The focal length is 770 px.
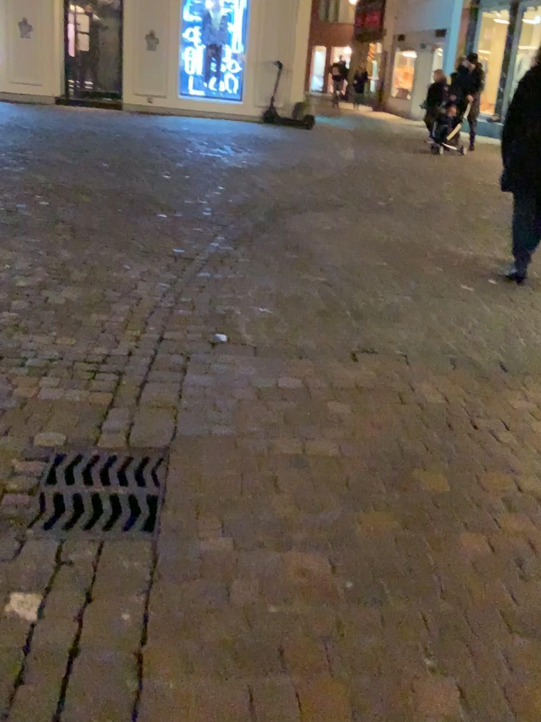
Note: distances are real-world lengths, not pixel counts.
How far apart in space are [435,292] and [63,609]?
338 cm

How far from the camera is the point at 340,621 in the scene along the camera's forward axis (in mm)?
1939

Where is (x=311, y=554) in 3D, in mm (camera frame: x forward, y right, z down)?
(2191, 116, 545)

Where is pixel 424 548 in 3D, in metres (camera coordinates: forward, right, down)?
(2.24, 0.44, 0.54)

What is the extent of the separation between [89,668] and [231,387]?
1591 mm

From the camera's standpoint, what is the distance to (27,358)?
133 inches

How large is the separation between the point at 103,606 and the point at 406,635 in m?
0.75

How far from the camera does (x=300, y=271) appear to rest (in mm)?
4954

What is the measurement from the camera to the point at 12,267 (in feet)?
15.1

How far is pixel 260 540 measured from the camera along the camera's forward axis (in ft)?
7.39

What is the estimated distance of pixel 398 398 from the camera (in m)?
3.23

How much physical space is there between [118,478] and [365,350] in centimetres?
158

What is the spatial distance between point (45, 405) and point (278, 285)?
6.52ft

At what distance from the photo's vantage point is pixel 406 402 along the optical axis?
10.5ft

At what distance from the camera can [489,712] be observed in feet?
5.51

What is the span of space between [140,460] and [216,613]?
2.73 ft

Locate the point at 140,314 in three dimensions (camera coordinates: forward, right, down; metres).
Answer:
(4.00, -0.67, -0.24)

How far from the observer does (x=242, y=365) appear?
136 inches
